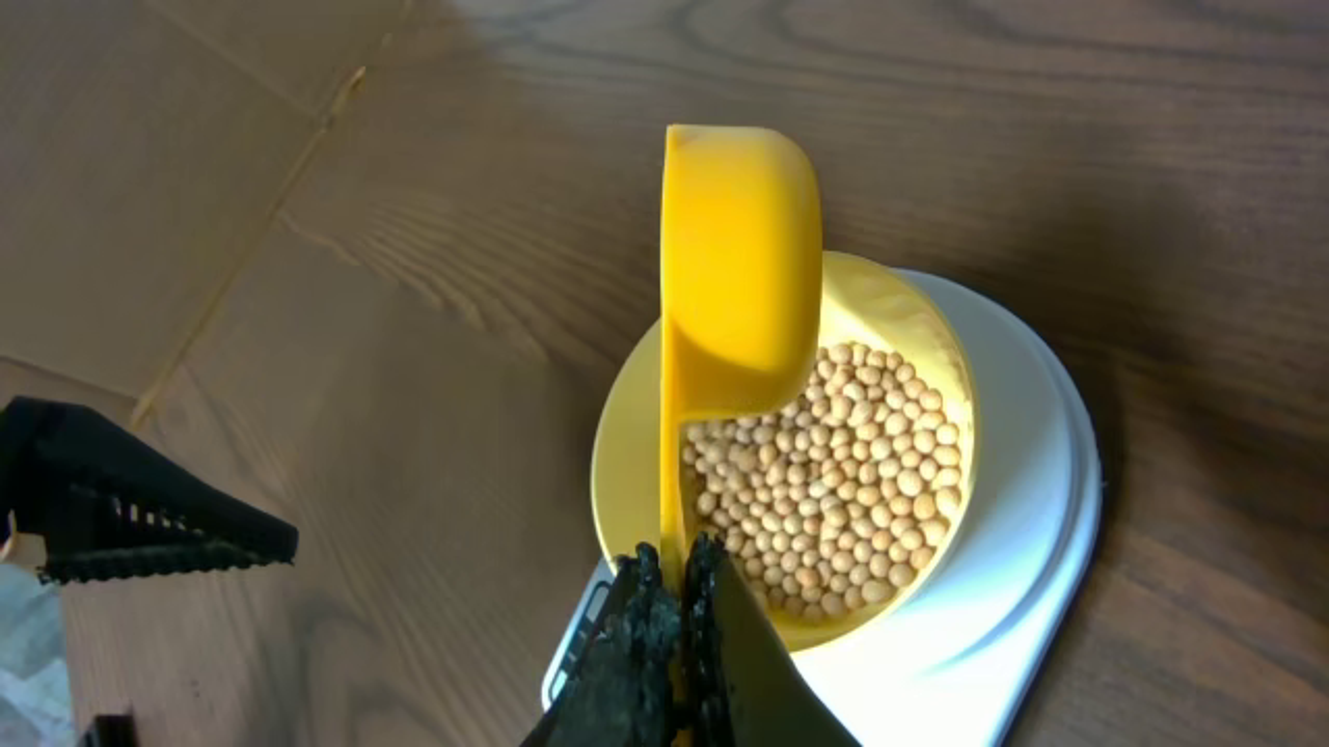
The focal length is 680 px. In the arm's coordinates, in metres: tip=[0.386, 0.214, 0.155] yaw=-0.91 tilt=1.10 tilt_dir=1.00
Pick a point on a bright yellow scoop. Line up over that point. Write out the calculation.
Bright yellow scoop: at (740, 210)
Going straight down, the gripper lands at: (918, 710)
Offset right in the image ≈ 0.021 m, ignoring height (the point only appears left of the landing spot because of the viewpoint)
Offset up in the image ≈ 0.061 m
Image right, in the arm's axes = (cos(yaw), sin(yaw)) = (cos(-0.91), sin(-0.91)) = (0.614, -0.790)
Image up, in the arm's axes = (-sin(yaw), cos(yaw)) = (0.790, 0.614)
Move = offset right × image right + offset up × image up = 0.021 × (0.614, -0.790) + 0.061 × (0.790, 0.614) = (0.061, 0.021) m
Goal = tip + move = (0.386, 0.214) + (0.061, 0.021) = (0.447, 0.235) m
Length of the move = √(0.061² + 0.021²) = 0.065 m
Lined up already (within 0.02 m)? 0.065 ≥ 0.02, so no
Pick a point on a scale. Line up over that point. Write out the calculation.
Scale: at (947, 656)
Going straight down, the gripper lands at: (918, 710)
Offset right in the image ≈ 0.013 m
Offset up in the image ≈ 0.012 m
Image right, in the arm's axes = (cos(yaw), sin(yaw)) = (cos(-0.91), sin(-0.91)) = (0.614, -0.790)
Image up, in the arm's axes = (-sin(yaw), cos(yaw)) = (0.790, 0.614)
Move = offset right × image right + offset up × image up = 0.013 × (0.614, -0.790) + 0.012 × (0.790, 0.614) = (0.017, -0.003) m
Goal = tip + move = (0.386, 0.214) + (0.017, -0.003) = (0.403, 0.211) m
Length of the move = √(0.017² + (-0.003)²) = 0.017 m
Lined up already (within 0.02 m)? 0.017 < 0.02, so yes
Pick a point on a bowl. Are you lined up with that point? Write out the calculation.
Bowl: at (879, 312)
Going straight down, the gripper lands at: (918, 710)
Offset right in the image ≈ 0.023 m, ignoring height (the point only appears left of the landing spot because of the viewpoint)
Offset up in the image ≈ 0.099 m
Image right, in the arm's axes = (cos(yaw), sin(yaw)) = (cos(-0.91), sin(-0.91)) = (0.614, -0.790)
Image up, in the arm's axes = (-sin(yaw), cos(yaw)) = (0.790, 0.614)
Move = offset right × image right + offset up × image up = 0.023 × (0.614, -0.790) + 0.099 × (0.790, 0.614) = (0.092, 0.043) m
Goal = tip + move = (0.386, 0.214) + (0.092, 0.043) = (0.478, 0.257) m
Length of the move = √(0.092² + 0.043²) = 0.102 m
Lined up (within 0.02 m)? 0.102 ≥ 0.02, so no
